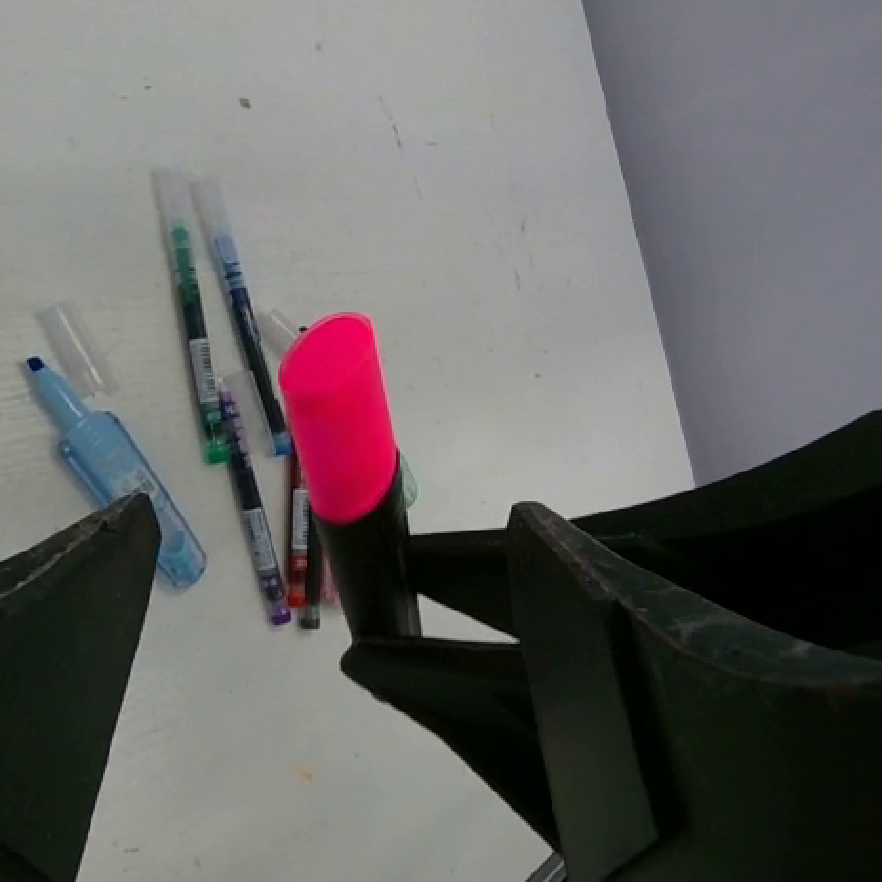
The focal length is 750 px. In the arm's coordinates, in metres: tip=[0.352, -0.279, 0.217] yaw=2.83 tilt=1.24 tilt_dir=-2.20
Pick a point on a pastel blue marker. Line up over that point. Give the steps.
Pastel blue marker: pixel (113, 473)
Going straight down, the gripper lands at: (328, 516)
Gap right in the image ≈ 0.032 m (as if seen from straight overhead; perspective puts the point's pixel left of the landing spot)
Gap up in the image ≈ 0.035 m
Image right, in the arm's axes = (cos(yaw), sin(yaw)) = (cos(2.83), sin(2.83)) = (-0.952, 0.307)
Image up, in the arm's axes = (-sin(yaw), cos(yaw)) = (-0.307, -0.952)
Move = gap right · image right + gap up · image up = 0.032 · (-0.952, 0.307) + 0.035 · (-0.307, -0.952) = (-0.041, -0.023) m
New position = tip + move = (0.352, -0.279) + (-0.041, -0.023) = (0.311, -0.302) m
Distance to move = √((-0.041)² + (-0.023)²) = 0.047 m
Already lined up (within 0.02 m)? 0.047 ≥ 0.02, so no
